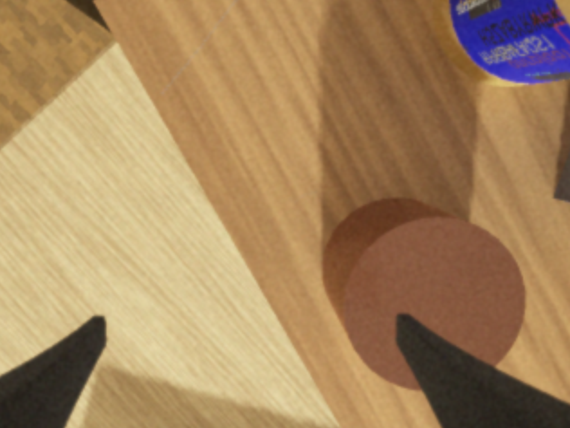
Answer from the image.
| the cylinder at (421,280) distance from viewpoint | 6.4 in |
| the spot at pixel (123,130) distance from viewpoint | 7.4 in |
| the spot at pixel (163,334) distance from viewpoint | 8.0 in |
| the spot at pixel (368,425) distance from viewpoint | 8.5 in |
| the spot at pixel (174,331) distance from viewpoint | 8.0 in |
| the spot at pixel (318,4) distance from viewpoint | 7.4 in |
